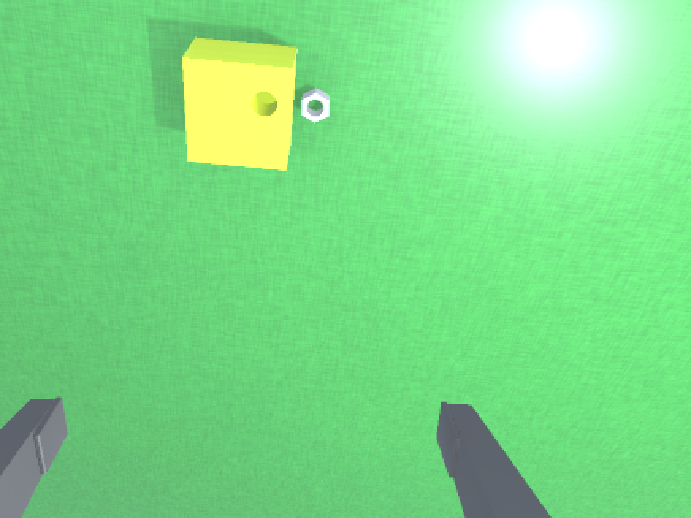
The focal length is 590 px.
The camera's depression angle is 52 deg.
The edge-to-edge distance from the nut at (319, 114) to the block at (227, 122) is 0.5 cm.
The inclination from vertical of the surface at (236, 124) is 90 deg.
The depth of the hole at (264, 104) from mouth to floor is 1.8 cm.
